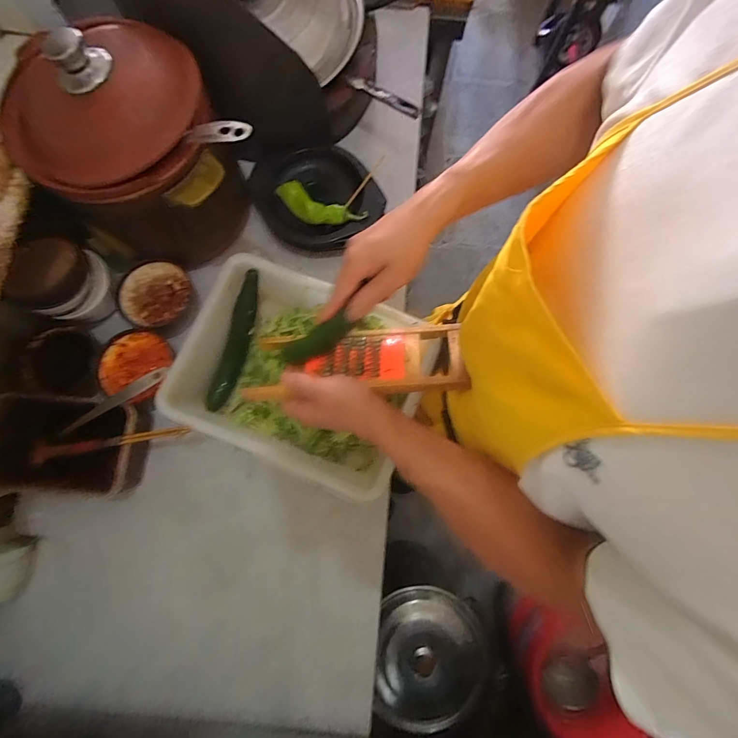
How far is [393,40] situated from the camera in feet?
2.49

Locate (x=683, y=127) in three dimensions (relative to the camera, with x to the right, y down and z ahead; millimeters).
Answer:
(148, -114, 179)

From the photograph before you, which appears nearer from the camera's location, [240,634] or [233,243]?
[240,634]

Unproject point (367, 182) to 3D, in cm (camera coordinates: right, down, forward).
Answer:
(-0.2, -31.4, 64.0)

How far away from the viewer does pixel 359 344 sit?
1.589ft

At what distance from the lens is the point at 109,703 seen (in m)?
0.46

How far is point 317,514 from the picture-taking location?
0.57 meters

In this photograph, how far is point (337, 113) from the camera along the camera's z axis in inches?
25.45

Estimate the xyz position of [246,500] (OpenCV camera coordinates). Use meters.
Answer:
(-0.180, 0.194, 0.560)

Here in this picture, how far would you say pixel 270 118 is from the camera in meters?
0.60

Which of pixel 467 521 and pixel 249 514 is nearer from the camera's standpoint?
pixel 467 521

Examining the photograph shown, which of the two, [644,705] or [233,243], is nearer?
[644,705]

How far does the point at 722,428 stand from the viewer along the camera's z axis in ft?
0.47

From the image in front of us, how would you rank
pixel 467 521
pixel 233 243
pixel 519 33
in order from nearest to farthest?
pixel 467 521, pixel 233 243, pixel 519 33

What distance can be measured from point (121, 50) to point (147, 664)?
0.73m

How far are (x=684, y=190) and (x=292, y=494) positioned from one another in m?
0.54

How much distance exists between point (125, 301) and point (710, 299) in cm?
67.2

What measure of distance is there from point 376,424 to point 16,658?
0.53 m

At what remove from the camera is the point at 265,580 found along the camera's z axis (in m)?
0.54

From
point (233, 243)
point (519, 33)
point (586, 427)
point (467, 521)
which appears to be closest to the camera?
point (586, 427)

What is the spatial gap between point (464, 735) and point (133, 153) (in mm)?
1229

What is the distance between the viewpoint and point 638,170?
0.20m

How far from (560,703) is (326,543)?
996mm
